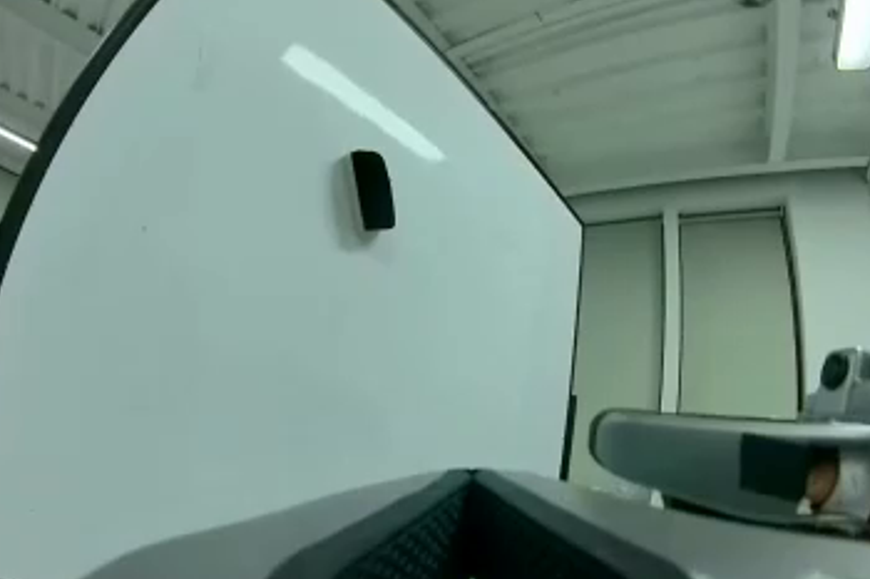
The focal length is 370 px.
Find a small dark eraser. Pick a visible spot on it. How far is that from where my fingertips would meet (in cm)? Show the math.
Where the fingertips would meet: at (504, 465), depth ≈ 11.0 cm
Small dark eraser: at (371, 190), depth ≈ 44.7 cm
Ahead = object depth - fingertip depth = 44.7 - 11.0 = 33.7 cm
Right of the fingertips ≈ -14.0 cm
Down from the fingertips ≈ -18.2 cm
Straight-line distance = √(ahead² + right² + down²) = √(33.7² + (-14.0)² + (-18.2)²) = 40.8 cm
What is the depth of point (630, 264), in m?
2.447
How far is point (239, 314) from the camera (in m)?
0.344
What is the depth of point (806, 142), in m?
1.741
